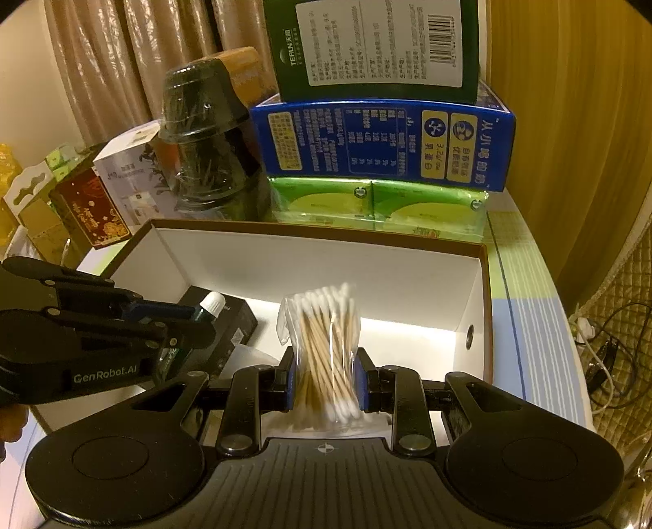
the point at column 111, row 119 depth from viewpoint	1255 mm
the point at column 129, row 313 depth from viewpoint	159 mm
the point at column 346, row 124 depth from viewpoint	282 mm
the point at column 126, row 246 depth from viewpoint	277 mm
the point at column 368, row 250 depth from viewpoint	242 mm
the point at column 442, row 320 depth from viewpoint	278 mm
